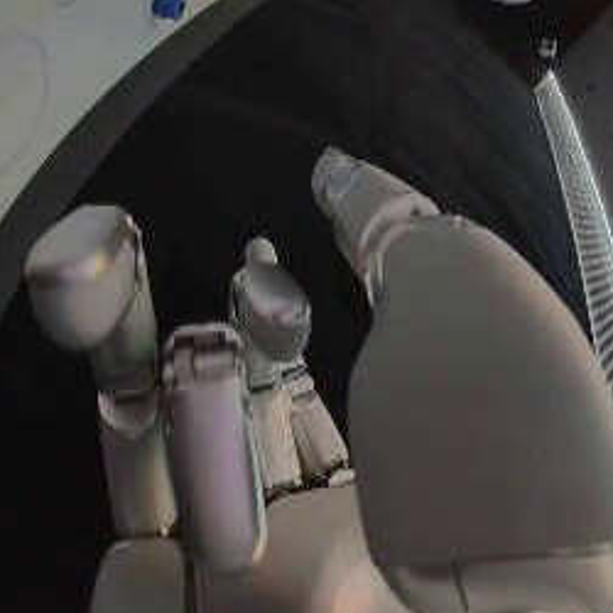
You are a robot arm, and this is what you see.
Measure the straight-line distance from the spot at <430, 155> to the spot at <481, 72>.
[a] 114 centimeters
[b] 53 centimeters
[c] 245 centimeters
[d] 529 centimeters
a
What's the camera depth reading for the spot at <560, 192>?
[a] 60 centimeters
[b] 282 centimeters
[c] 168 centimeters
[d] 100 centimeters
c
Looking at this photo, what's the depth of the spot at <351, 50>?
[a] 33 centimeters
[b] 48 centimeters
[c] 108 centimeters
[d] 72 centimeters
c
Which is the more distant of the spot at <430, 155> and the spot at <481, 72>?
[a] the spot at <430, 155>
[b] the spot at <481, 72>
b
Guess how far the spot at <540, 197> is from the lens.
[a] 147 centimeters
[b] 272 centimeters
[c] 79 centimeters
a
